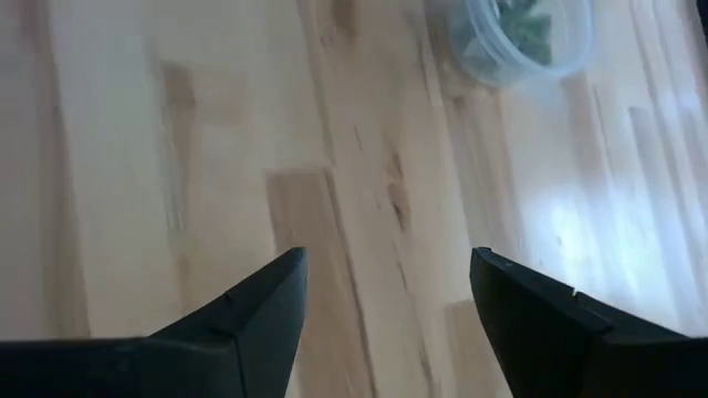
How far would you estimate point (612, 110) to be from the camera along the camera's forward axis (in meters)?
0.335

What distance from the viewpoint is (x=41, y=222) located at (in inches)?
6.15

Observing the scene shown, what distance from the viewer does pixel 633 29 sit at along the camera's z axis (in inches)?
14.50

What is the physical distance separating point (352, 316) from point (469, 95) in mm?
179

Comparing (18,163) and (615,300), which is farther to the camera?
(615,300)

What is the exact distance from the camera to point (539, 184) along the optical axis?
28.3cm

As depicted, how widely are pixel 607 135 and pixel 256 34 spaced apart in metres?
0.315

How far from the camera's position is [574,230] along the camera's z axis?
11.48 inches

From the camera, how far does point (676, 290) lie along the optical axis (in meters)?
0.335

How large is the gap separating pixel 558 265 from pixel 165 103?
290mm

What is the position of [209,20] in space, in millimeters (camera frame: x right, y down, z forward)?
(-82, -100, 198)

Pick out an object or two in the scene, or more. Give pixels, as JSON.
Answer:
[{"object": "round bin", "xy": [520, 39]}]

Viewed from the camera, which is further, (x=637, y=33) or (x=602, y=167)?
(x=637, y=33)

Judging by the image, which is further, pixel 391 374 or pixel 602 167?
pixel 602 167

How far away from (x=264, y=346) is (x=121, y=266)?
132 millimetres

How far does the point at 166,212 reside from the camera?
177 mm

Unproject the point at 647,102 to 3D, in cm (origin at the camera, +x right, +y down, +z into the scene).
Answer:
(29.4, -9.9, 36.1)

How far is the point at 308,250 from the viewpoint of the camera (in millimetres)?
203
